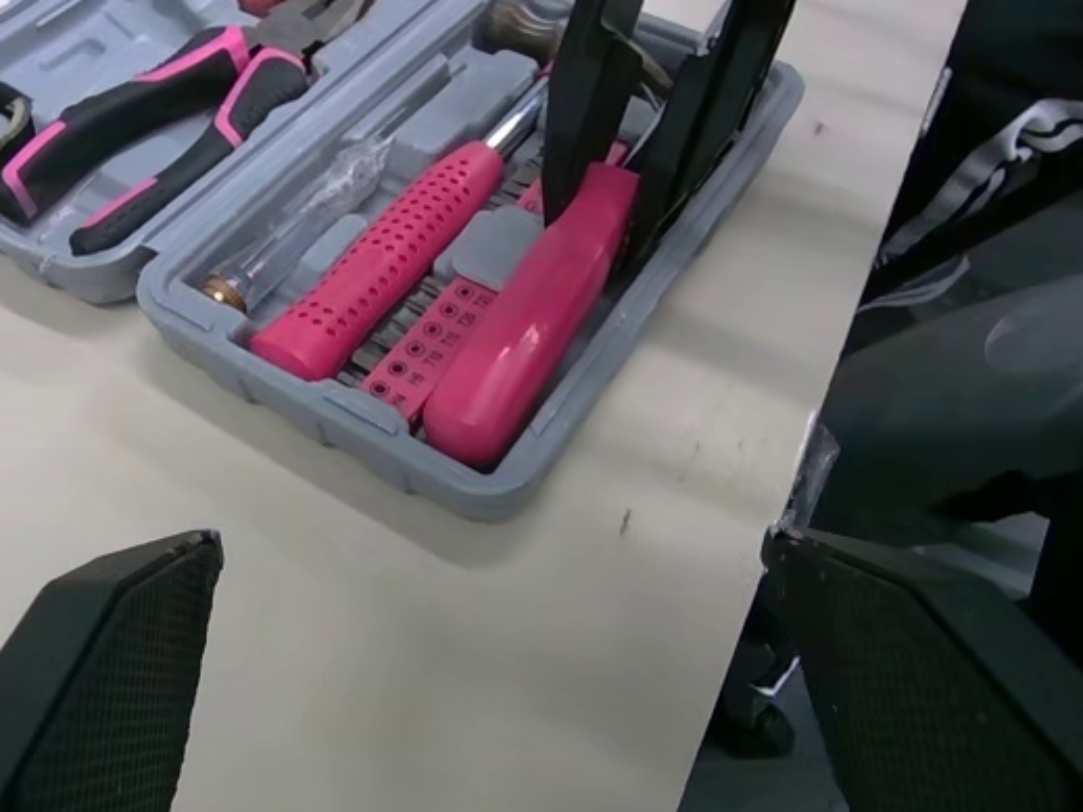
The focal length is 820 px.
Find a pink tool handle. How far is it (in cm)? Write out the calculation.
Position in the image: (478, 408)
Endpoints: (505, 290), (572, 335)
Apparent span = sqrt((572 - 505)**2 + (335 - 290)**2) = 81 px
Real span ~ 2.0 cm
Distance from the camera = focal length * real span / apparent span = 820 * 2.0 / 81 = 20.2 cm
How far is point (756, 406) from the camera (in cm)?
21.2
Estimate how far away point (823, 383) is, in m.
0.217
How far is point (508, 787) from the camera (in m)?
0.167
